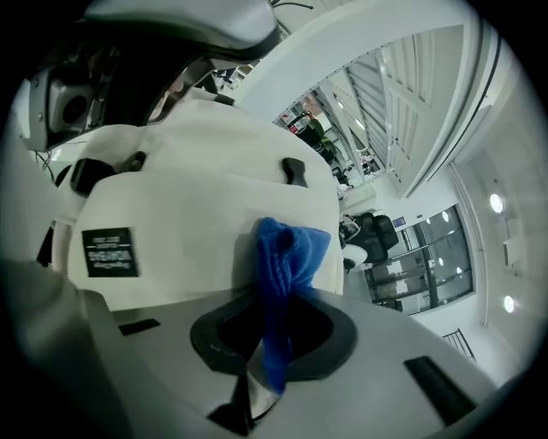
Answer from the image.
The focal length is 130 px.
Between the spot at pixel [384, 266] and the cloth near [288, 267], the one lying at greater depth is the spot at pixel [384, 266].
A straight line from the cloth near [288, 267] to the spot at pixel [373, 250] would be 1.317 m long.
The estimated distance from the spot at pixel [362, 267] to the spot at pixel [381, 219] is 4.395 m.
The segment joining the spot at pixel [384, 266] and the spot at pixel [357, 219] has a length of 4.891 m.
